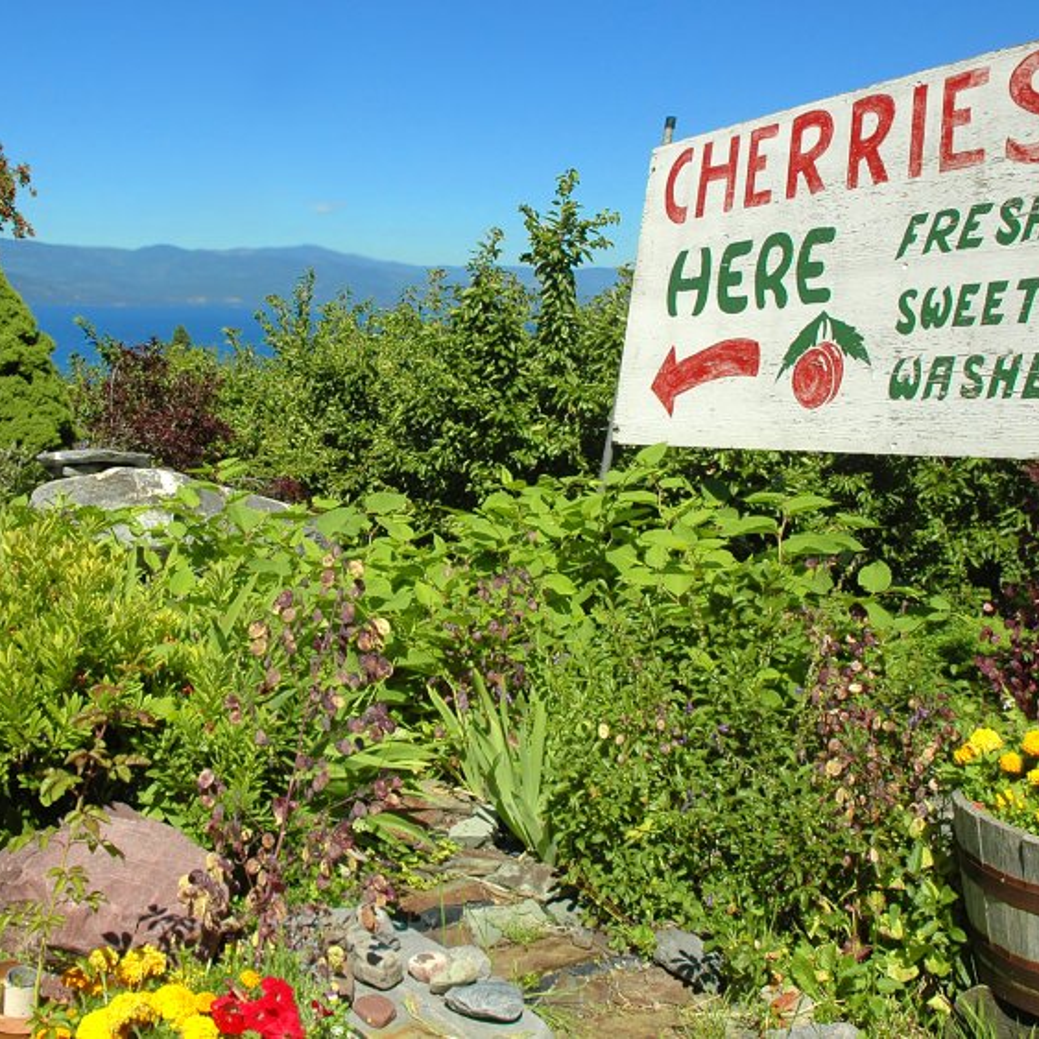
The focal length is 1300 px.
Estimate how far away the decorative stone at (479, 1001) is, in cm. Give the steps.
Opposite edges: (442, 997), (525, 1005)
True size ≈ 21.3 cm
Apparent size = √((525 - 442)² + (1005 - 997)²) = 83 px
Distance = focal length × true size / apparent size = 1300 × 21.3 / 83 = 333.6 cm
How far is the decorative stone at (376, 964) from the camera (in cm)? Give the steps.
Opposite edges: (348, 967), (405, 967)
True size ≈ 15.1 cm
Apparent size = 405 - 348 = 57 px
Distance = focal length × true size / apparent size = 1300 × 15.1 / 57 = 344.4 cm
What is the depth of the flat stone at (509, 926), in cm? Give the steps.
Opposite edges: (468, 930), (549, 917)
True size ≈ 24.5 cm
Apparent size = √((549 - 468)² + (930 - 917)²) = 82 px
Distance = focal length × true size / apparent size = 1300 × 24.5 / 82 = 388.4 cm
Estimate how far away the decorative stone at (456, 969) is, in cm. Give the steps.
Opposite edges: (428, 984), (491, 965)
True size ≈ 17.6 cm
Apparent size = √((491 - 428)² + (984 - 965)²) = 66 px
Distance = focal length × true size / apparent size = 1300 × 17.6 / 66 = 346.7 cm
